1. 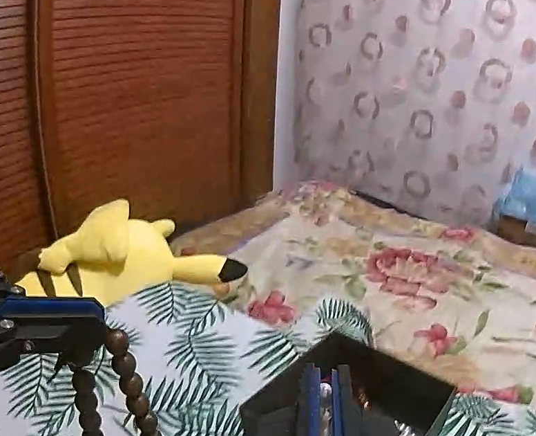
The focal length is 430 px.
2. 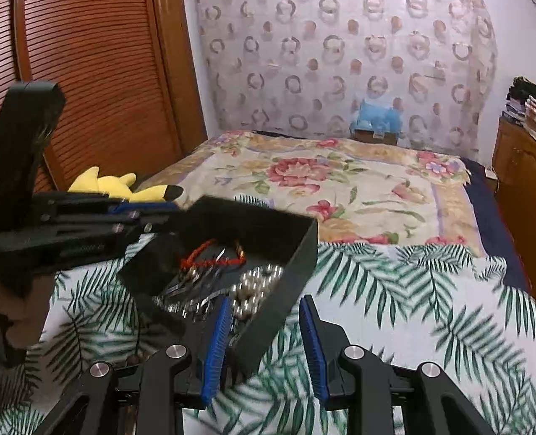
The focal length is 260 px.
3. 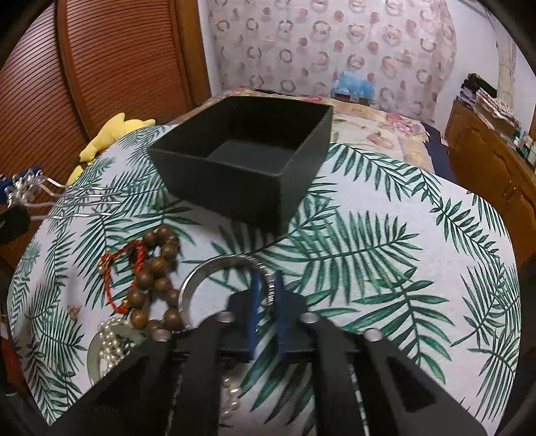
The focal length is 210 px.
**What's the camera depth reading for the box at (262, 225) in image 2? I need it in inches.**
Roughly 9.5 inches.

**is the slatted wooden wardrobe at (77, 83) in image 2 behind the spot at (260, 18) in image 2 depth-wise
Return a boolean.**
False

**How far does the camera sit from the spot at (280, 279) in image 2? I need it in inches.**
Roughly 6.6 inches.

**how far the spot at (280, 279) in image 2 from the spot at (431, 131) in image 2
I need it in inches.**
Roughly 76.1 inches.

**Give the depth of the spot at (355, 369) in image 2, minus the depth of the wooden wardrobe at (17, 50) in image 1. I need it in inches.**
-29.8 inches.

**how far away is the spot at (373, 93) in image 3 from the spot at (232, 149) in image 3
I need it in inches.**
Roughly 73.2 inches.

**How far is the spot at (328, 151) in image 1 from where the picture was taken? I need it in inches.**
Roughly 94.0 inches.

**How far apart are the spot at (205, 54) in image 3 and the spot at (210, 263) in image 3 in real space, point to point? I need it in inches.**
Roughly 95.5 inches.

